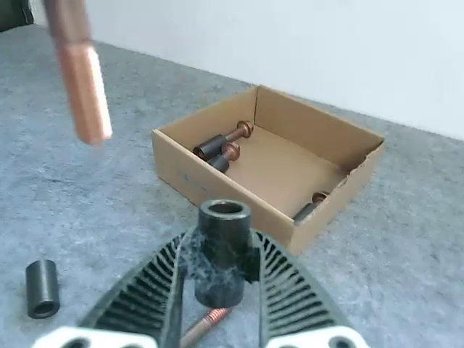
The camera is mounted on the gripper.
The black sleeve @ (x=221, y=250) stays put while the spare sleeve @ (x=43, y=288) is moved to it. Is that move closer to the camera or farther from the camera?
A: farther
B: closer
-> B
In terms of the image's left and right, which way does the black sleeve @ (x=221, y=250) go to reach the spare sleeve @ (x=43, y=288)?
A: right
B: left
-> B
